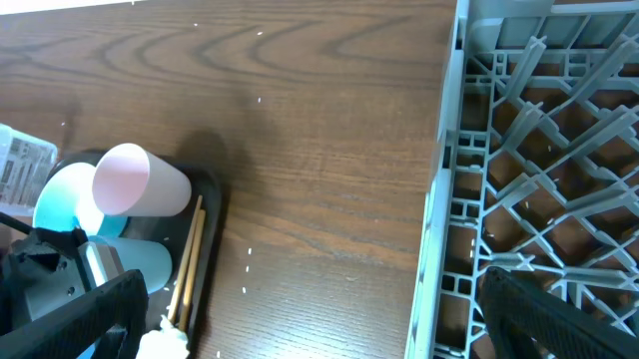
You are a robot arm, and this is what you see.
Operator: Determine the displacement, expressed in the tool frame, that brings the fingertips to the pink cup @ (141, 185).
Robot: left: 187mm, down: 78mm, forward: 233mm
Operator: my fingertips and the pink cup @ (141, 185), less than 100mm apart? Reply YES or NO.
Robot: NO
